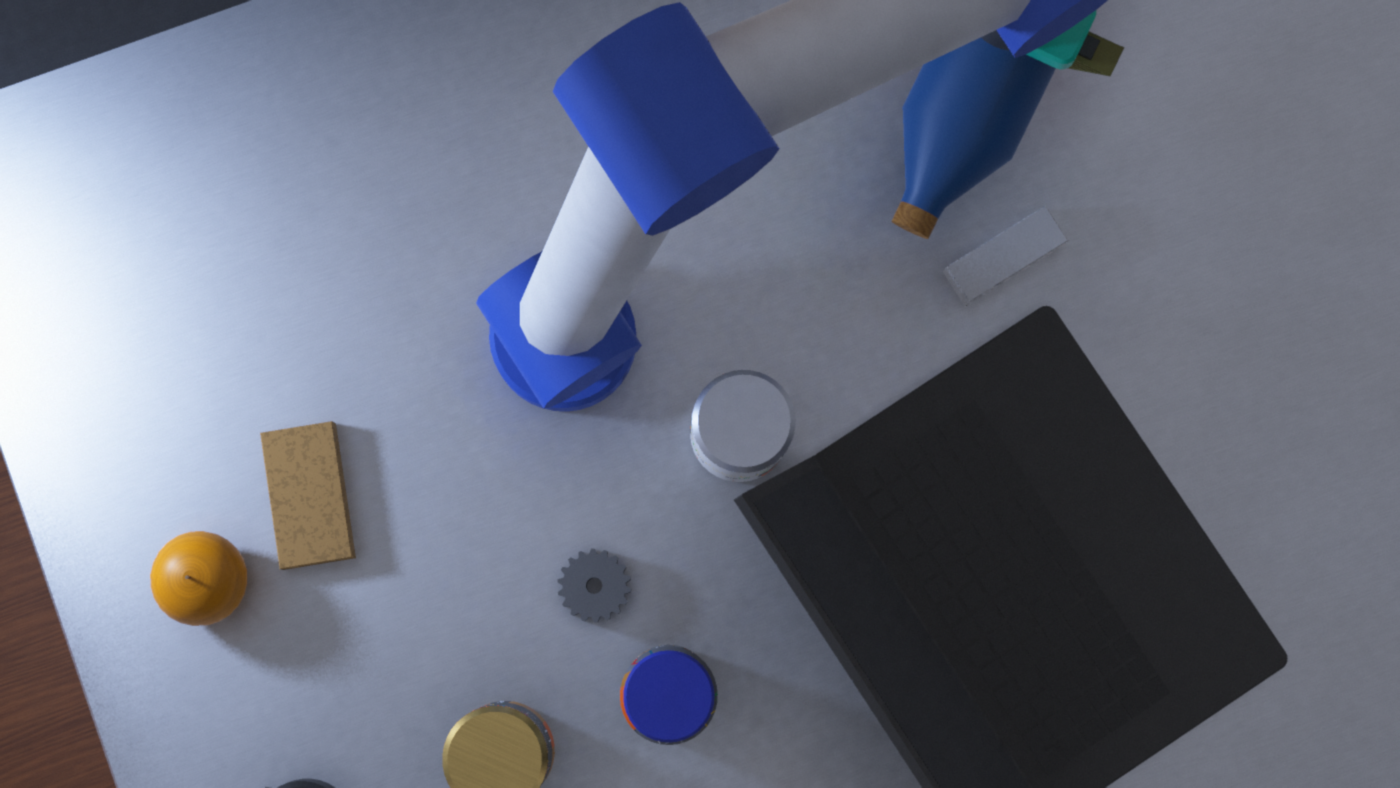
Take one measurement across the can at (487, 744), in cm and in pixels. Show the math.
True size ≈ 7.6 cm
Endpoints: (444, 744), (553, 744)
Apparent size = 553 - 444 = 109 px
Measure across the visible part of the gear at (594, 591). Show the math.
True size ≈ 5.4 cm
Endpoints: (594, 549), (594, 622)
Apparent size = 622 - 549 = 73 px
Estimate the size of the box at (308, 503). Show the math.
True size ≈ 10.3 cm
Endpoints: (297, 427), (317, 563)
Apparent size = sqrt((317 - 297)^2 + (563 - 427)^2) = 137 px
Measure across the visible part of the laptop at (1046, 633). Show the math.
True size ≈ 32.6 cm
Endpoints: (893, 404), (1135, 767)
Apparent size = sqrt((1135 - 893)^2 + (767 - 404)^2) = 436 px
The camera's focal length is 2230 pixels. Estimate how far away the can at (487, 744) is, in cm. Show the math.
Distance from the camera = focal length * true size / apparent size = 2230 * 7.6 / 109 = 155.5 cm
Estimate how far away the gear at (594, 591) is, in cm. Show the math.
Distance from the camera = focal length * true size / apparent size = 2230 * 5.4 / 73 = 165.0 cm
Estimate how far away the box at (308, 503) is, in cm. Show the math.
Distance from the camera = focal length * true size / apparent size = 2230 * 10.3 / 137 = 167.7 cm
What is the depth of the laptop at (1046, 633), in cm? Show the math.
Distance from the camera = focal length * true size / apparent size = 2230 * 32.6 / 436 = 166.7 cm
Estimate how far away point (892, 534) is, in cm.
168.0
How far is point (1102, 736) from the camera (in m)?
1.668
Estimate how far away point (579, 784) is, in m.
1.670
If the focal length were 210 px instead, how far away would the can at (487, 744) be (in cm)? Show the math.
Distance from the camera = focal length * true size / apparent size = 210 * 7.6 / 109 = 14.6 cm
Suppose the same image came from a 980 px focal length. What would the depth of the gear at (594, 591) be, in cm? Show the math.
Distance from the camera = focal length * true size / apparent size = 980 * 5.4 / 73 = 72.5 cm
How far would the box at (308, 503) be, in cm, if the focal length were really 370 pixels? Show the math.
Distance from the camera = focal length * true size / apparent size = 370 * 10.3 / 137 = 27.8 cm
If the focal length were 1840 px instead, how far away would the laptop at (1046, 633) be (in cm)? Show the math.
Distance from the camera = focal length * true size / apparent size = 1840 * 32.6 / 436 = 137.6 cm
